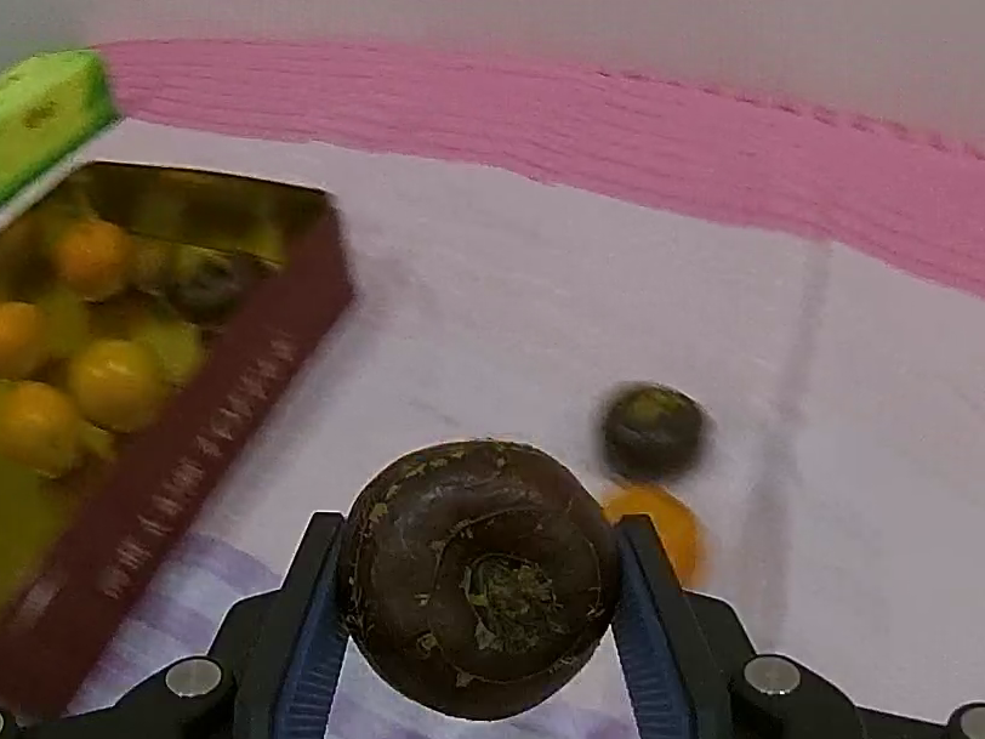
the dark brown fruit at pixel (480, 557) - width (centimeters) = 4.0
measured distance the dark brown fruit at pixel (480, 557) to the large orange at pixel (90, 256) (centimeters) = 31.0
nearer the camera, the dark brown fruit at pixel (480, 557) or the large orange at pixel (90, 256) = dark brown fruit
